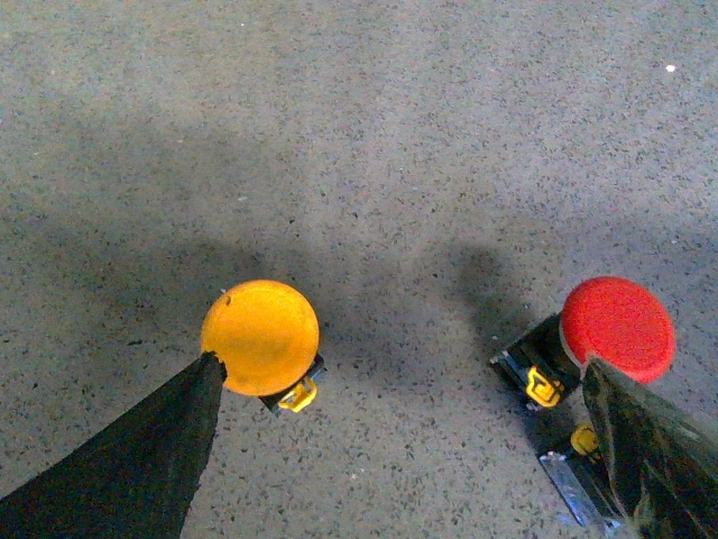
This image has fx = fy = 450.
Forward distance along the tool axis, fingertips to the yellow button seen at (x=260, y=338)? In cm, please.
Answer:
Around 3.1 centimeters
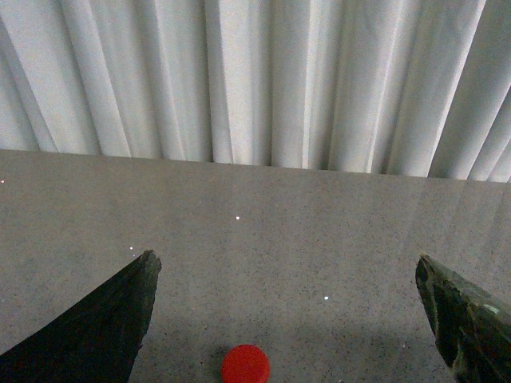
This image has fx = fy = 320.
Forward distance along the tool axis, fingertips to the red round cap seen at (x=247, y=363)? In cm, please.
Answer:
Around 7.5 centimeters
